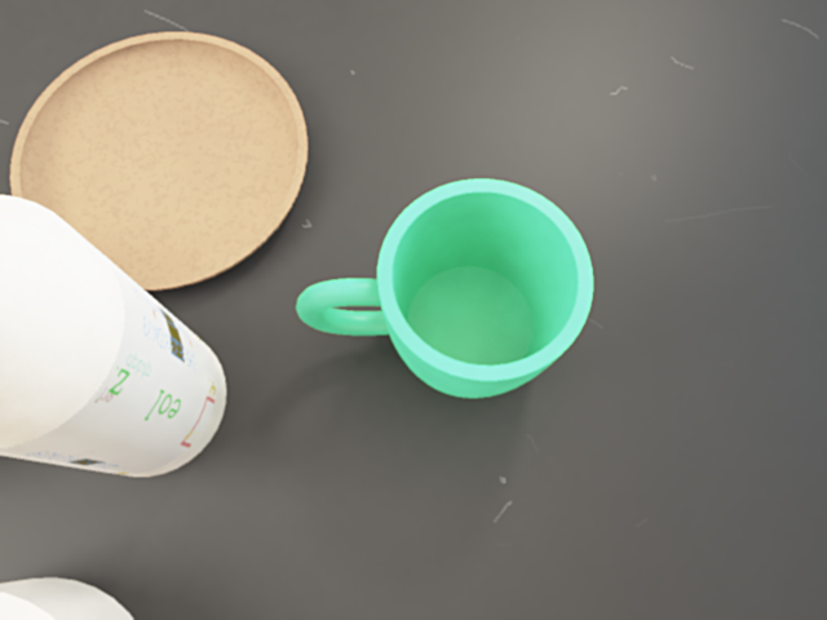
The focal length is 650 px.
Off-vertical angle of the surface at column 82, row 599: 0 deg
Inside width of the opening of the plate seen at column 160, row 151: 5.1 inches
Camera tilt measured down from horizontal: 72 deg
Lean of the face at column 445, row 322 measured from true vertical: 90 deg
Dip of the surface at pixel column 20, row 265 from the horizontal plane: 61 deg
